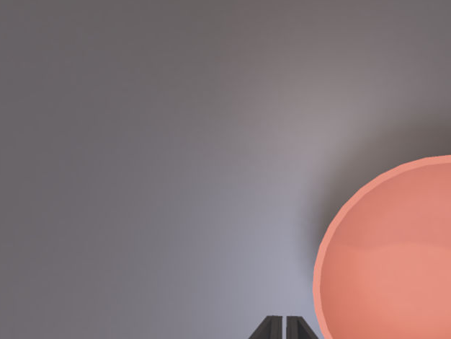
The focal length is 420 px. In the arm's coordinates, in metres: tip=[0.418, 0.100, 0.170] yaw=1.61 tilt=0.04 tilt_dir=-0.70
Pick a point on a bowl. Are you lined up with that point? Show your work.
Bowl: at (449, 257)
Spot straight below the gripper: (290, 231)
Error right in the image: about 0.076 m
Error up in the image: about -0.009 m
Image right, in the arm's axes = (cos(yaw), sin(yaw)) = (cos(1.61), sin(1.61)) = (-0.039, 0.999)
Image up, in the arm's axes = (-sin(yaw), cos(yaw)) = (-0.999, -0.039)
Move = error right * image right + error up * image up = 0.076 * (-0.039, 0.999) + (-0.009) * (-0.999, -0.039) = (0.006, 0.076) m
Target = tip + move = (0.418, 0.100) + (0.006, 0.076) = (0.424, 0.176) m
Distance to move = sqrt(0.006^2 + 0.076^2) = 0.076 m
Lined up (within 0.02 m)? 0.076 >= 0.02, so no
